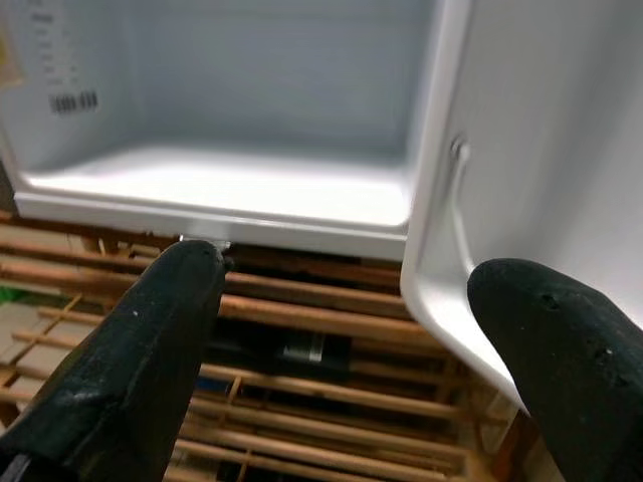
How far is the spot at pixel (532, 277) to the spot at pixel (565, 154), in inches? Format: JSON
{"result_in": 5}
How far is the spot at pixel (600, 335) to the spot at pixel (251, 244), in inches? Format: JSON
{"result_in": 12}
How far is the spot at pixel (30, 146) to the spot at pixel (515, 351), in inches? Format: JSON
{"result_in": 17}
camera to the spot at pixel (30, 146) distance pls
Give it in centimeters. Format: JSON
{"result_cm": 36}
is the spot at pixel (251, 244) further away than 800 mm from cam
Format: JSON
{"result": false}
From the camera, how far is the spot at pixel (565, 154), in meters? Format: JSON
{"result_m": 0.17}
